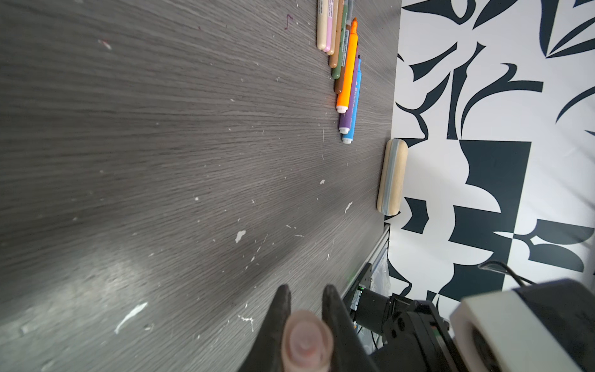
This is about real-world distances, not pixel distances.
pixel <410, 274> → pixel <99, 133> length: 779mm.
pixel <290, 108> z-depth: 207mm.
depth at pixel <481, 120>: 502mm.
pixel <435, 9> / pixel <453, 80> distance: 177mm.
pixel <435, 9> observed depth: 511mm.
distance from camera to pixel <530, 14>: 422mm.
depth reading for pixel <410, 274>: 673mm.
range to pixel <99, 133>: 100mm.
